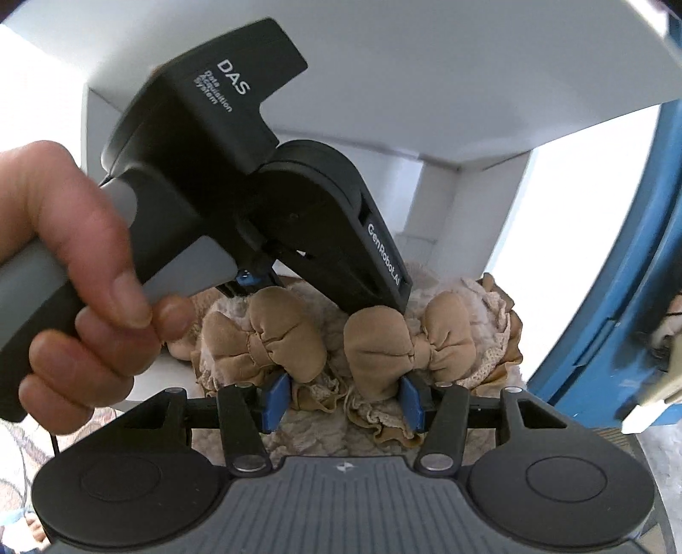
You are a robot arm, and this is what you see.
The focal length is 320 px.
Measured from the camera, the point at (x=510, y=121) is 21 centimetres away.
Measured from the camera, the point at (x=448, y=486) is 5 centimetres away.
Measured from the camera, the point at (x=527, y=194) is 31 centimetres away.
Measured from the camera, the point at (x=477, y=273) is 38 centimetres away.
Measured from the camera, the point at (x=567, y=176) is 30 centimetres away.
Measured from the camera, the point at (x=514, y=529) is 4 centimetres away.
